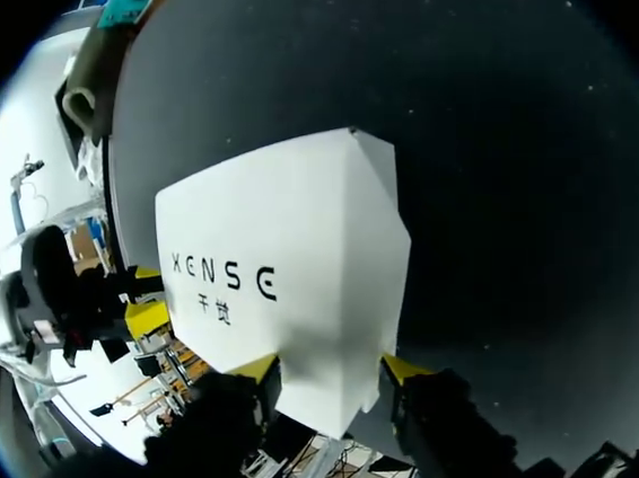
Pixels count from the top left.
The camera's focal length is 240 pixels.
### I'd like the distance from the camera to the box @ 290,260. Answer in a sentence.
The camera sees the box @ 290,260 at a depth of 0.097 metres.

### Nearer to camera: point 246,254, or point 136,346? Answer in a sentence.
Of point 246,254 and point 136,346, the shallower in depth is point 246,254.

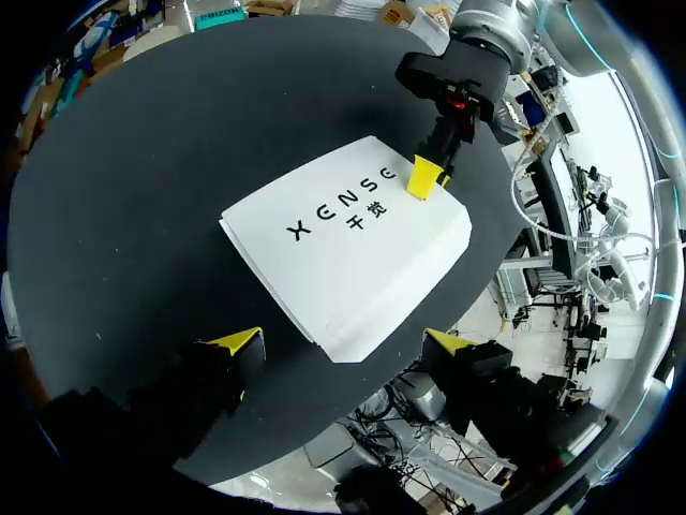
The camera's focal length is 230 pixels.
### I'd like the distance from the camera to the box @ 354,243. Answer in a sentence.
The camera sees the box @ 354,243 at a depth of 0.173 metres.

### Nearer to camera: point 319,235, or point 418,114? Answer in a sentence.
Of point 319,235 and point 418,114, the shallower in depth is point 319,235.

